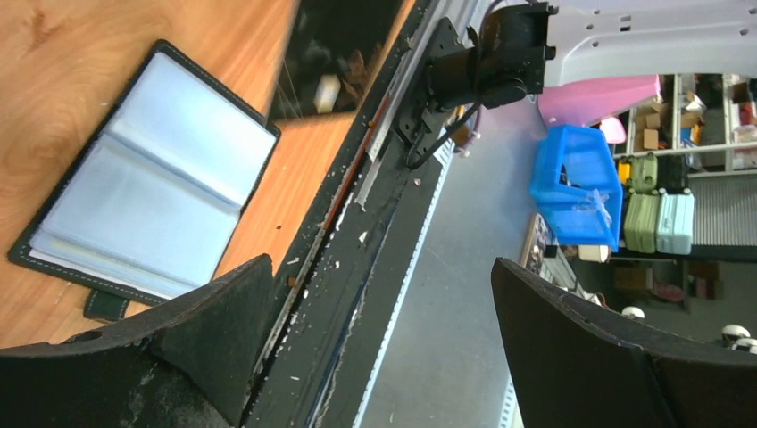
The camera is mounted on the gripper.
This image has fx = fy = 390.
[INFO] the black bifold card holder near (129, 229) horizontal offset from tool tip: left: 15.1 centimetres
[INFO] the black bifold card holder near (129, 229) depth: 22.8 centimetres
